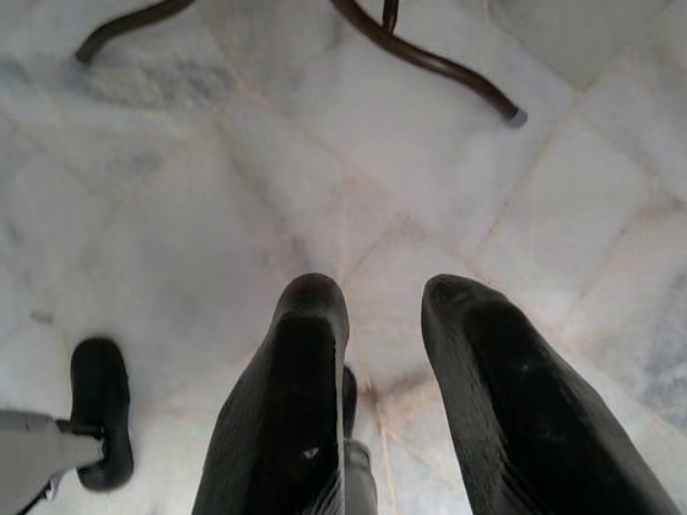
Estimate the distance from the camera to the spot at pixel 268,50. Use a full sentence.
From the viewpoint of this photo, the spot at pixel 268,50 is 721 mm away.

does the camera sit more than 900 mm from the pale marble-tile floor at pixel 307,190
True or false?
False.

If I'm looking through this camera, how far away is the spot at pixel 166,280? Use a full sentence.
The depth of the spot at pixel 166,280 is 674 mm.

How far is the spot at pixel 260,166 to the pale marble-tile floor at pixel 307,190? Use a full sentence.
The real-world distance between the spot at pixel 260,166 and the pale marble-tile floor at pixel 307,190 is approximately 75 mm.

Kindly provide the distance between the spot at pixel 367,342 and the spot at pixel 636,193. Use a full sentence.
The direct distance between the spot at pixel 367,342 and the spot at pixel 636,193 works out to 428 mm.

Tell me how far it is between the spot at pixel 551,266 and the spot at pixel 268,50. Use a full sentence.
The vector from the spot at pixel 551,266 to the spot at pixel 268,50 has a length of 505 mm.

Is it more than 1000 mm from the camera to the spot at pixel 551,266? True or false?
False.

